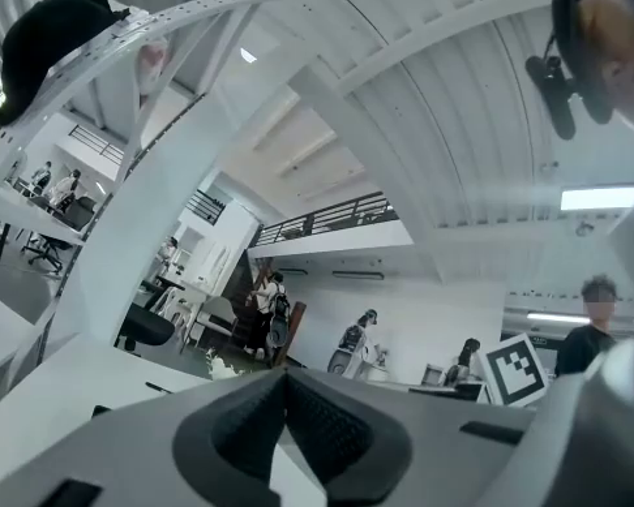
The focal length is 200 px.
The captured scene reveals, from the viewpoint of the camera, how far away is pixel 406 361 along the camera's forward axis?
9.249ft

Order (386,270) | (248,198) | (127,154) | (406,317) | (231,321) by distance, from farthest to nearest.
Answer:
(248,198), (386,270), (406,317), (231,321), (127,154)

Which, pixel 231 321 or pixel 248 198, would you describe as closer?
pixel 231 321

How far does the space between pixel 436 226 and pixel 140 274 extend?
115.84 inches

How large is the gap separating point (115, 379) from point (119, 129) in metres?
0.87

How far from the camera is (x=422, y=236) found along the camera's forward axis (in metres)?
2.39

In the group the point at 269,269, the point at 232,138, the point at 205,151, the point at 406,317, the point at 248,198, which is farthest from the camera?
the point at 248,198

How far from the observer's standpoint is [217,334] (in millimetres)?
2274

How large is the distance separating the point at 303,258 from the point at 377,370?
280.4 centimetres

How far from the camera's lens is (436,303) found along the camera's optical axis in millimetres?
3079

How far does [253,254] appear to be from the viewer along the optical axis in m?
5.97

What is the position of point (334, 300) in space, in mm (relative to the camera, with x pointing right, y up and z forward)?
(404, -1029, 4288)

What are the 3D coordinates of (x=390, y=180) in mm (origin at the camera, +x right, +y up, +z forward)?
(720, 704, 1862)

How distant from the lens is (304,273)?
5193 mm

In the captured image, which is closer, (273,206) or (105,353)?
(105,353)

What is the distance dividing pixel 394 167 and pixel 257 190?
17.513ft

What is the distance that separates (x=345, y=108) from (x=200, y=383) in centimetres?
188.4

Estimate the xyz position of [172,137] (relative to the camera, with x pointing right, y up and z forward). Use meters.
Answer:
(-0.507, 0.450, 0.556)

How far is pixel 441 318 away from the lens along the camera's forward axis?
113.88 inches

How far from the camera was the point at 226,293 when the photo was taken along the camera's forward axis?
99.36 inches

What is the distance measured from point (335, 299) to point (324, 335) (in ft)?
2.74

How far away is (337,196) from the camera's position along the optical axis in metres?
5.92

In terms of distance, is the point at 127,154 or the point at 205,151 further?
the point at 205,151
